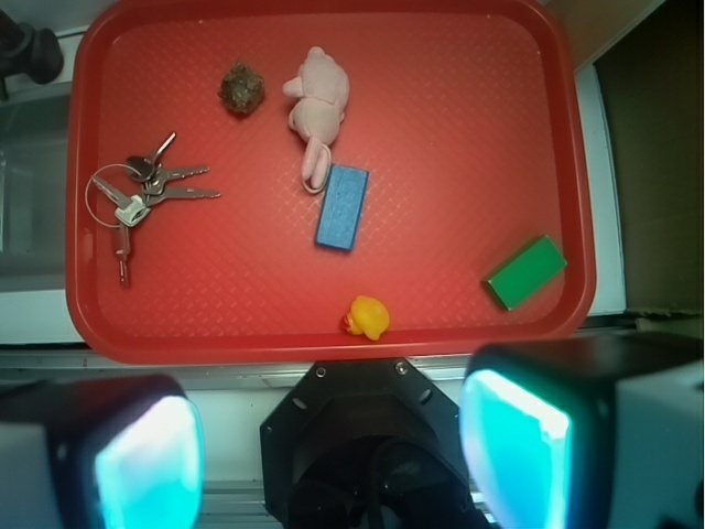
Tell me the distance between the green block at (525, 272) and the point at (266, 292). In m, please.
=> around 0.20 meters
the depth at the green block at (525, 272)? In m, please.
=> around 0.27 meters
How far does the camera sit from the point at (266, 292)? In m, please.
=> around 0.28 meters
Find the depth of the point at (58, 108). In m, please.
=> around 0.28 meters
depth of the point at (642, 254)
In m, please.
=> around 0.27 meters
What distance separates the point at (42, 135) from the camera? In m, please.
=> around 0.28 meters
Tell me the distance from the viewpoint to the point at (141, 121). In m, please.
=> around 0.28 meters
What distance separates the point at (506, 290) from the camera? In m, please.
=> around 0.27 meters
